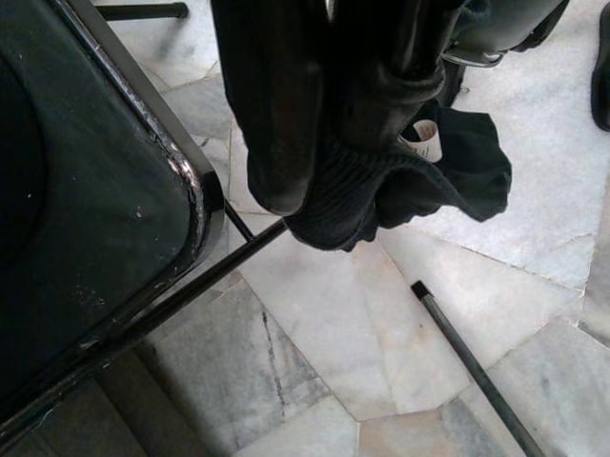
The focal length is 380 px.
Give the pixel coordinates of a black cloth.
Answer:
[419, 171]

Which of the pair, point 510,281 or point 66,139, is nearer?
point 66,139

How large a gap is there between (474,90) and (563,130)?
0.150 meters

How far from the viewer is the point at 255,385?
2.417 feet

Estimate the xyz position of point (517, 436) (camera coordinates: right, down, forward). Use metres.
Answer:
(0.260, 0.250, 0.462)

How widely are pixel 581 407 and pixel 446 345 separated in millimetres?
243

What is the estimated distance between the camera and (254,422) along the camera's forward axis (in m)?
0.747

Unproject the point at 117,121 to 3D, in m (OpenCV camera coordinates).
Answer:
(-0.145, -0.087, 0.291)

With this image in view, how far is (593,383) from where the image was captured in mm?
629

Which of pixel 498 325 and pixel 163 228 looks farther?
pixel 498 325

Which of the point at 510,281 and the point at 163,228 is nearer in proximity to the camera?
the point at 163,228

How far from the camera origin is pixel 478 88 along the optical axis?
0.597 meters

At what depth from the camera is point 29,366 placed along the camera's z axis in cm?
34.1

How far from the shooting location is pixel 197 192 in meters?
0.298

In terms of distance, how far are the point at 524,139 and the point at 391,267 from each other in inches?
11.57

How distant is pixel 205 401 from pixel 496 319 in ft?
1.880

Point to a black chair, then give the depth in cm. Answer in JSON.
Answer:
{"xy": [86, 191], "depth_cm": 30.4}

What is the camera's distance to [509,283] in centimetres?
63.1

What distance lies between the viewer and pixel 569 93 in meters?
0.576
